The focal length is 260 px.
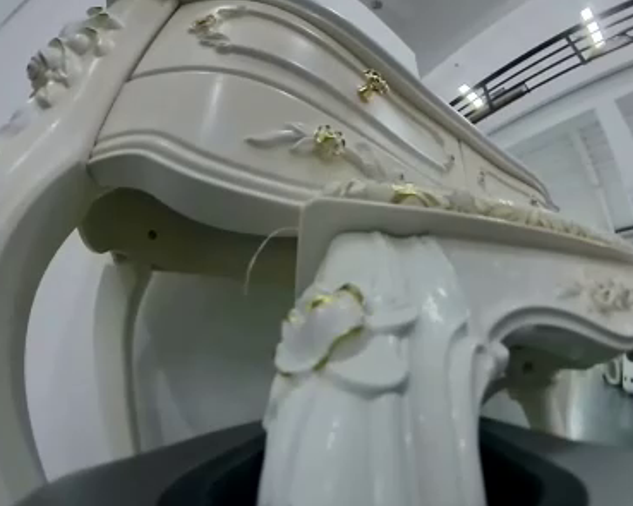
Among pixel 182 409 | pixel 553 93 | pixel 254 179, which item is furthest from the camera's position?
pixel 553 93

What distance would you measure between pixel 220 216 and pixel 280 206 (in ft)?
0.15

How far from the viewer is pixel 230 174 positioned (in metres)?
0.15

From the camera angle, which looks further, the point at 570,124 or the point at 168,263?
the point at 570,124

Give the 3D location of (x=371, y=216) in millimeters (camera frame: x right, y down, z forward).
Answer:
(20, -14, 96)

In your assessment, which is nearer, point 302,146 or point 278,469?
point 278,469

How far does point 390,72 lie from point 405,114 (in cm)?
5.3

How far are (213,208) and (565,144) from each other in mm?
3304

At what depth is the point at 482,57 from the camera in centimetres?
323.1

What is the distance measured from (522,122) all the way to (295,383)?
3274mm

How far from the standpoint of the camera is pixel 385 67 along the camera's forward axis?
0.27 m

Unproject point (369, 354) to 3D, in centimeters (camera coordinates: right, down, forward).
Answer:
(1.4, 2.8, 6.6)

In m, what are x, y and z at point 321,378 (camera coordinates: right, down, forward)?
(0.001, 0.035, 0.067)

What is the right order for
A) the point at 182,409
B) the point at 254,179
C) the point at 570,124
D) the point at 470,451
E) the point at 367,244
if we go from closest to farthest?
the point at 470,451
the point at 367,244
the point at 254,179
the point at 182,409
the point at 570,124

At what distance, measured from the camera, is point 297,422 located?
0.201 ft

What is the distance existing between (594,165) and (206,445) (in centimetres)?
403.3

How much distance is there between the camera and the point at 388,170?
0.739 feet

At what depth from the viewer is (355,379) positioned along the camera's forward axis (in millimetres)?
61

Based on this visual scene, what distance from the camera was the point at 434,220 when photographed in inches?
3.63

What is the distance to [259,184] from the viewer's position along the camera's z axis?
157 mm

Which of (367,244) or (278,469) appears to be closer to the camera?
(278,469)

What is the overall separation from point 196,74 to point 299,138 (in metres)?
0.09

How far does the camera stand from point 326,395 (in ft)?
0.21
